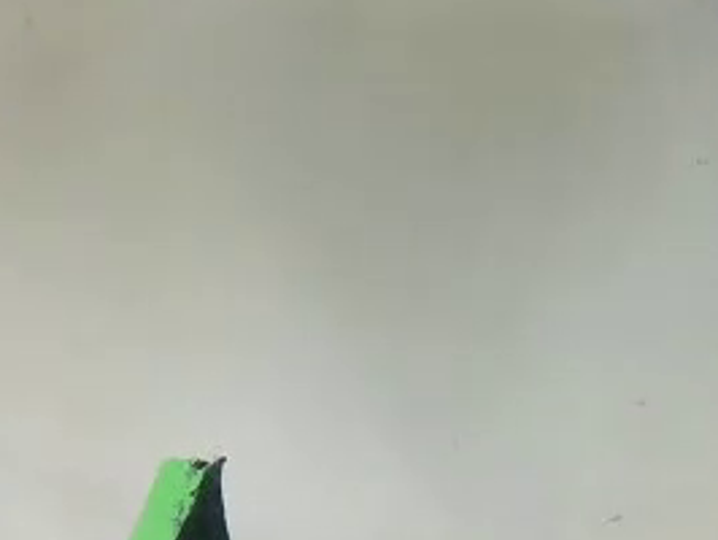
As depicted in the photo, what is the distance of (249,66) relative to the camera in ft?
0.94

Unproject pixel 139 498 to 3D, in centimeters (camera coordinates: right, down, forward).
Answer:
(-7.5, 7.6, 31.7)

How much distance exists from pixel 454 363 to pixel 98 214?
12.1 cm

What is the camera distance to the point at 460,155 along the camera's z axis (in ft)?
0.97

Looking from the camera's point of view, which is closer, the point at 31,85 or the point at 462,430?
the point at 31,85

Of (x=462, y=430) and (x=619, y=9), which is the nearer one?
(x=619, y=9)

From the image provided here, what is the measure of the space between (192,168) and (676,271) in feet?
0.52

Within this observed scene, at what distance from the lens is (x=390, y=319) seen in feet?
1.01

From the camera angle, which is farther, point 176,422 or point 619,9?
point 176,422

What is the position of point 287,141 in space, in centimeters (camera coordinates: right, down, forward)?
(-2.2, -3.8, 29.3)

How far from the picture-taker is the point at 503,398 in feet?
1.03

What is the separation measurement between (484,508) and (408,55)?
6.00 inches

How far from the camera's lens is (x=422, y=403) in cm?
31.4

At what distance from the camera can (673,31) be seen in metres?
0.29

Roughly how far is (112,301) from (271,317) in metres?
0.05

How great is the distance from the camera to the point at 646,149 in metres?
0.30

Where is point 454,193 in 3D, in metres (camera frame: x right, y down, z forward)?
(0.029, -0.024, 0.299)

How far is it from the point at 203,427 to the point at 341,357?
0.167 feet

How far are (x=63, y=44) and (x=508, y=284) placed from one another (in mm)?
157

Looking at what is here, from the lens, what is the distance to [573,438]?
0.32 metres

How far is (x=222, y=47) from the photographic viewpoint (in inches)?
11.26
